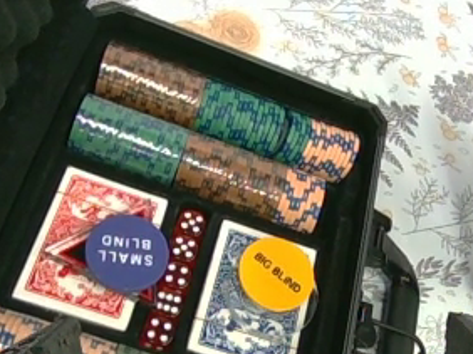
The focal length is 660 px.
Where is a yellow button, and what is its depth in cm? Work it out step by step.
Pixel: (277, 277)
Opposite edges: (241, 257), (310, 292)
Apparent size = sqrt((310 - 241)**2 + (292 - 257)**2) = 77 px
Actual size ~ 4.7 cm
Depth = focal length * actual size / apparent size = 660 * 4.7 / 77 = 40.3 cm
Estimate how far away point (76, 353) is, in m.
0.147
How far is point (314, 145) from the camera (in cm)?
44.4
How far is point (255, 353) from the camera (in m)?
0.391
